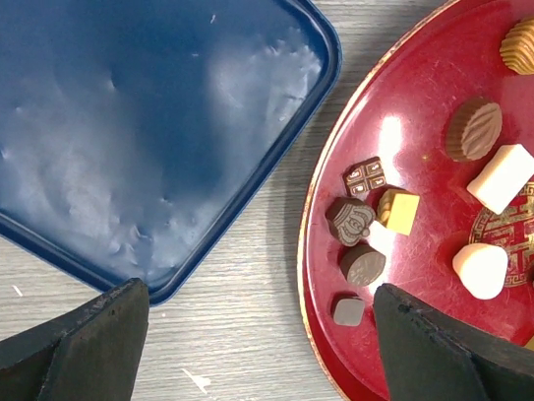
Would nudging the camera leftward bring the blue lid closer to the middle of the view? yes
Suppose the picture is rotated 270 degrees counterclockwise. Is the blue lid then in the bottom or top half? top
